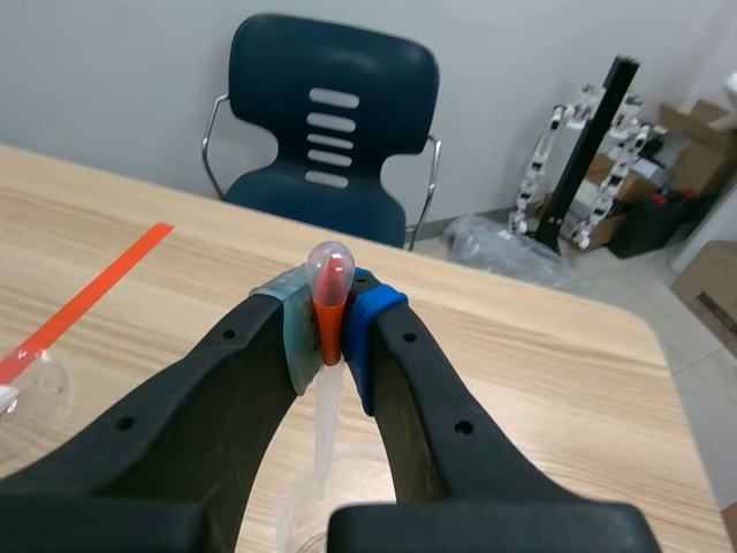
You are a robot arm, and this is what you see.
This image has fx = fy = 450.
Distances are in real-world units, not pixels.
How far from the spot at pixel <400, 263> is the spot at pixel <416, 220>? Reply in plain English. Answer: The estimated distance from the spot at pixel <400, 263> to the spot at pixel <416, 220> is 46.2 inches.
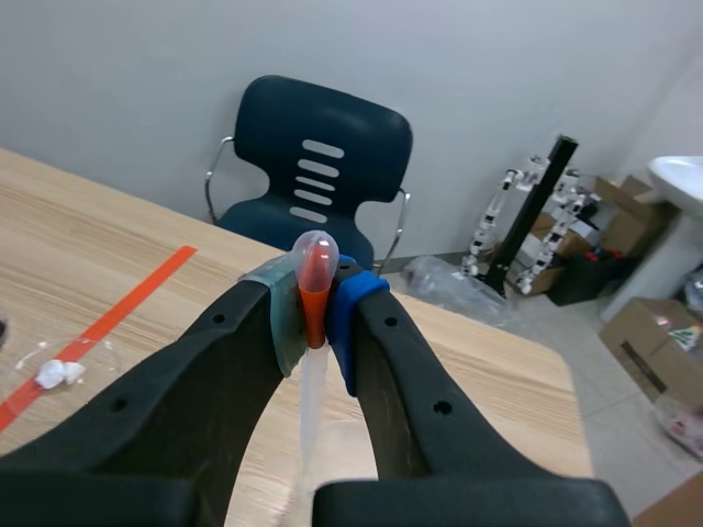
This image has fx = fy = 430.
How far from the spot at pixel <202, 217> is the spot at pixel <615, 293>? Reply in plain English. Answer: The estimated distance from the spot at pixel <202, 217> to the spot at pixel <615, 293> is 72.2 inches.
